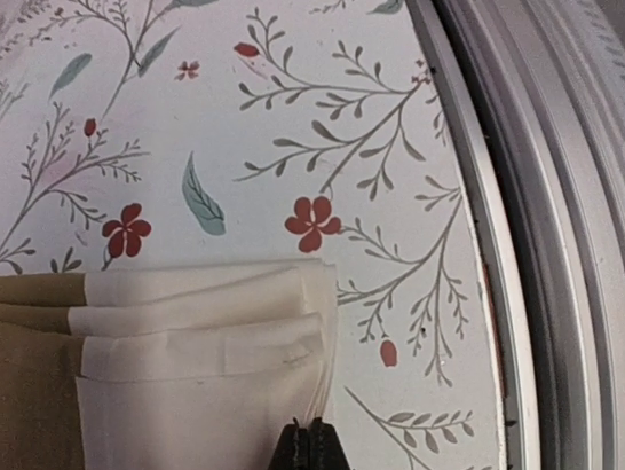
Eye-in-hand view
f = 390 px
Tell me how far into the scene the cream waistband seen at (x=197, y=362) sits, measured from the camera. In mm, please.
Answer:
104mm
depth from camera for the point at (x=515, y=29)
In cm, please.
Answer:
17.3cm
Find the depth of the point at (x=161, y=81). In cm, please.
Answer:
14.0cm
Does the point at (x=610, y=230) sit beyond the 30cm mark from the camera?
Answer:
No
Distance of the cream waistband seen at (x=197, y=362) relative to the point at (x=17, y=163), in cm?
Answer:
10.9cm
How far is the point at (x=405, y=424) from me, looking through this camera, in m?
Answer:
0.112m
